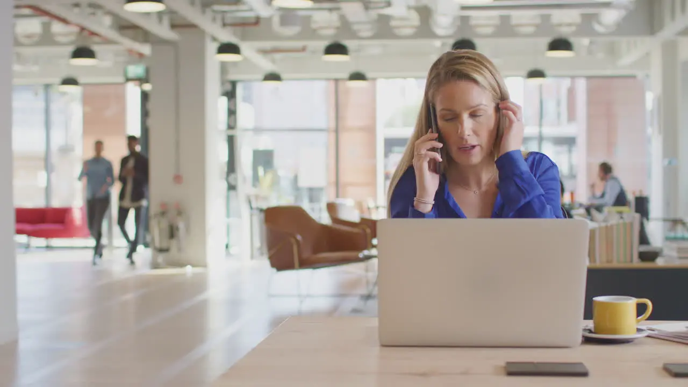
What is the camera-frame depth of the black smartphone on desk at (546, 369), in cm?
144.0
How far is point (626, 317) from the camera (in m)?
1.76
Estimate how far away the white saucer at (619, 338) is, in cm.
171.4
